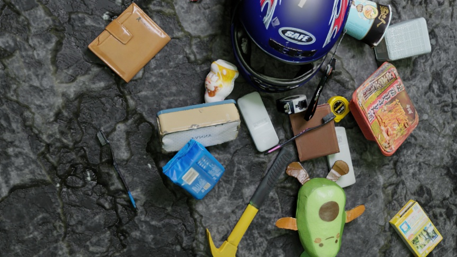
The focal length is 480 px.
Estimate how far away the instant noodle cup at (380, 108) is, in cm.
117.4
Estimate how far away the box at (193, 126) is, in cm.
102.2
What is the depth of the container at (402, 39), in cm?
119.3
